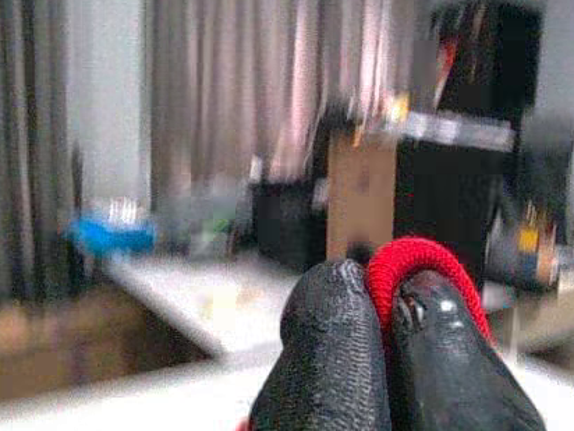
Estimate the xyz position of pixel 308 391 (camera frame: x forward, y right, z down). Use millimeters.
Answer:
(61, 2, 20)

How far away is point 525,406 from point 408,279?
2.8 centimetres

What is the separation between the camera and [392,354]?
0.074 metres

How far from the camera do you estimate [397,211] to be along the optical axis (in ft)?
3.216

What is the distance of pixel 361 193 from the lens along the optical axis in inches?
40.96

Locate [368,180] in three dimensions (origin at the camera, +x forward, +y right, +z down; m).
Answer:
(1.023, 0.150, -0.061)

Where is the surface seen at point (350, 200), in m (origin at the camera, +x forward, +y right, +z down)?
(1.070, 0.122, -0.027)

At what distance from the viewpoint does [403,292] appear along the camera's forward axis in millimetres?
81

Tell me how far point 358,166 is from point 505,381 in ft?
3.256

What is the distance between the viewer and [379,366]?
0.217 ft

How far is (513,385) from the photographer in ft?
0.206

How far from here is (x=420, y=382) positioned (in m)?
0.064

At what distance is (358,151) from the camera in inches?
40.96

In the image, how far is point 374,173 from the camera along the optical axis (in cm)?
101.1

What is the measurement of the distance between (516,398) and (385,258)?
0.034 metres
